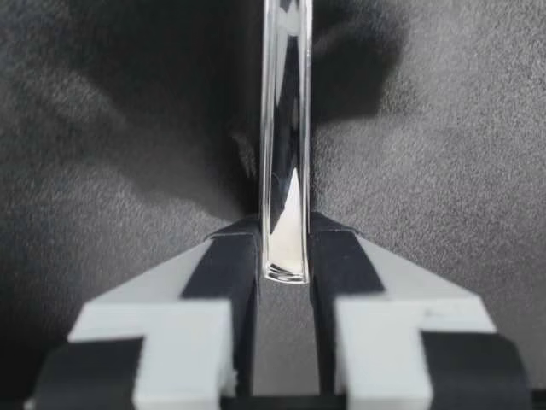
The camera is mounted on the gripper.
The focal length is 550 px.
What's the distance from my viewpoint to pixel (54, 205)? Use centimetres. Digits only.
15.6
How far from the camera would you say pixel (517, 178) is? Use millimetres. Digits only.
168
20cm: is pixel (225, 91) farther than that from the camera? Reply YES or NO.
NO.
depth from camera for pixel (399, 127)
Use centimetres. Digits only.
15.3
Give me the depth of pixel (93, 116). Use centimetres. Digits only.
14.2
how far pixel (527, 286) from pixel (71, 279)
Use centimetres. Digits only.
15.5
